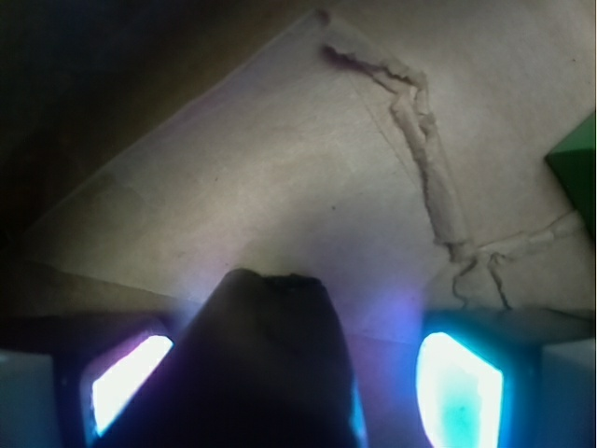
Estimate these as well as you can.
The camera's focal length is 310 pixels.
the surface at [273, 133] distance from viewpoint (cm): 6.2
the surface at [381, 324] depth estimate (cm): 6.3
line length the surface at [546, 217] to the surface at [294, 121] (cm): 5.4
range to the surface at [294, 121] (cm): 6.2
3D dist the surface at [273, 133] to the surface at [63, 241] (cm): 5.3
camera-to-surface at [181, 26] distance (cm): 6.1
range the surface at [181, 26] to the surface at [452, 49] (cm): 5.5
